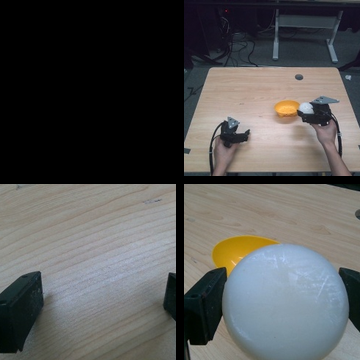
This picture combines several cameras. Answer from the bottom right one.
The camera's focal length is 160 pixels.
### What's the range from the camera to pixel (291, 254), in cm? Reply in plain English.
In this image, the depth of pixel (291, 254) is roughly 8.5 cm.

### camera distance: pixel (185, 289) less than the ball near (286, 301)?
No

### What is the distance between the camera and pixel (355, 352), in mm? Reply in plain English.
The distance from the camera to pixel (355, 352) is 177 mm.

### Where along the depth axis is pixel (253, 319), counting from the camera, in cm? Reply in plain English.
Pixel (253, 319) has a depth from the camera of 7.3 cm.

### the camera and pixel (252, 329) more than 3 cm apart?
Yes

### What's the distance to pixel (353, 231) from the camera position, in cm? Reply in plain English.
From where the picture was taken, pixel (353, 231) is about 29.5 cm away.

